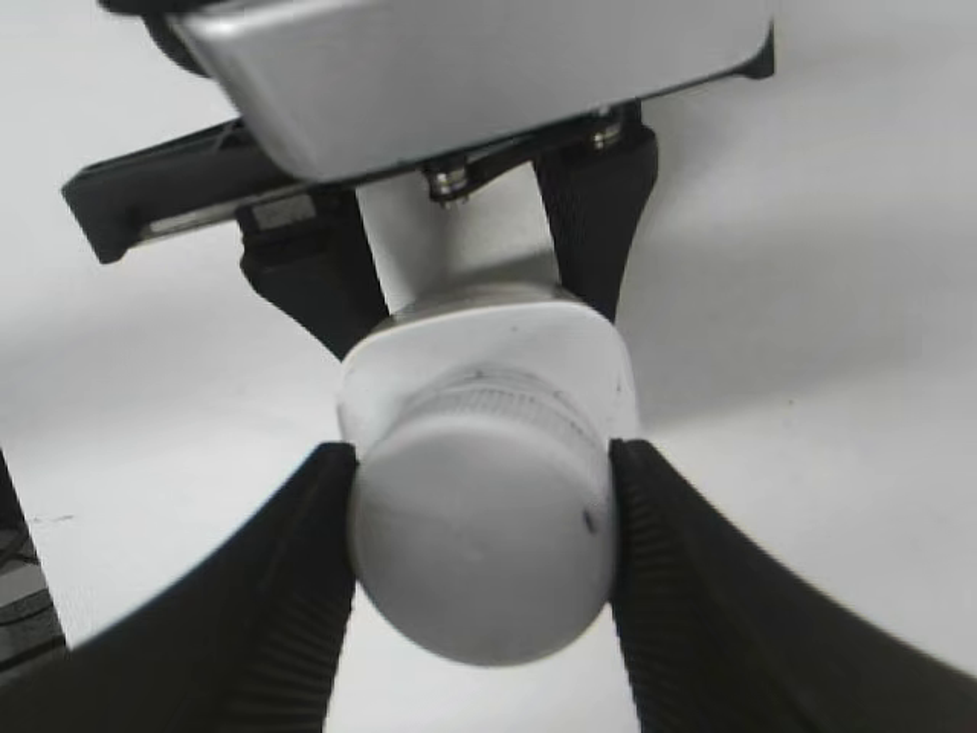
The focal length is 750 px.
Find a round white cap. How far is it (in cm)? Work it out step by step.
Position in the image: (480, 558)
Opposite edges: (350, 517), (614, 517)
Span in the image = 614 − 350 = 264 px
True span ≈ 3.4 cm
Distance = focal length × true span ÷ span in the image = 750 × 3.4 ÷ 264 = 9.7 cm
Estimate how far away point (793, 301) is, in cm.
21.9
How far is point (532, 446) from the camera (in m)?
0.093
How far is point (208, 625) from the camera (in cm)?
7.2
